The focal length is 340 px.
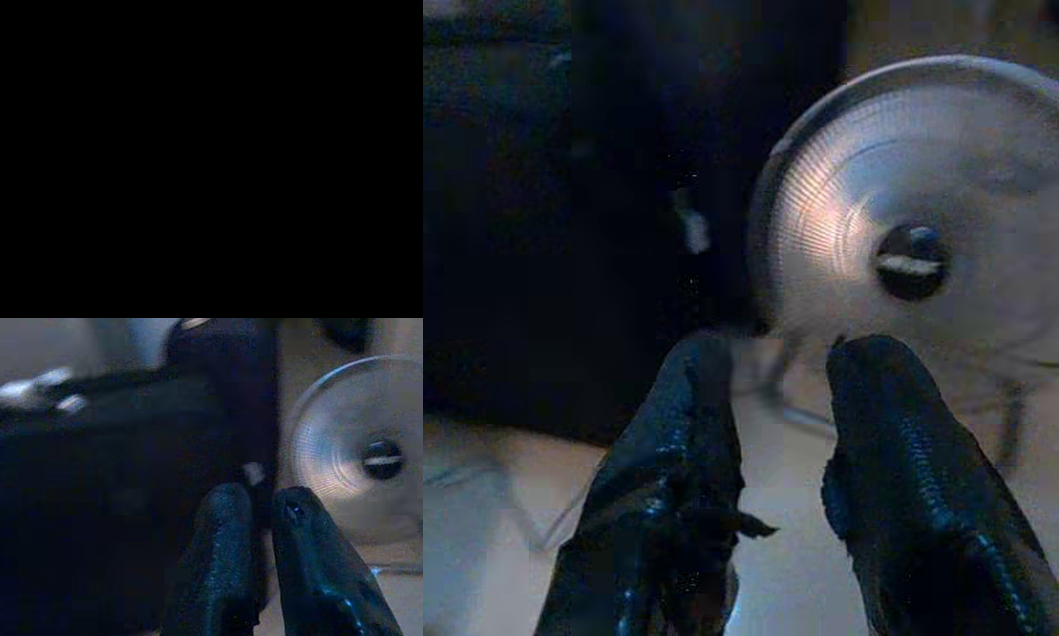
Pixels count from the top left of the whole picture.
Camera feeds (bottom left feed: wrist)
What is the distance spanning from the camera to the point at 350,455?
79.7 centimetres

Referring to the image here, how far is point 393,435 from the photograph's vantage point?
757mm

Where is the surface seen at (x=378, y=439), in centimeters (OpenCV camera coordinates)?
(39.0, -8.9, 76.6)

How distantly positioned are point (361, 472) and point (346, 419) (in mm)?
132

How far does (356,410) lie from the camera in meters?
0.762

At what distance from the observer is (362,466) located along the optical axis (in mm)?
790

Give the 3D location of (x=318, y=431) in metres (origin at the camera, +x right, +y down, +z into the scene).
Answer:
(0.259, -0.111, 0.802)

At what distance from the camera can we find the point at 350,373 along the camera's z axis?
0.726 m

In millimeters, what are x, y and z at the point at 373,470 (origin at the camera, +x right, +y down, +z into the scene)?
(385, -17, 780)

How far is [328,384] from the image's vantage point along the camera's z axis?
2.477 ft

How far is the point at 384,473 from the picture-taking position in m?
0.774

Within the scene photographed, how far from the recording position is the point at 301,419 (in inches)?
31.92

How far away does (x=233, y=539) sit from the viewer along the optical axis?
68 mm
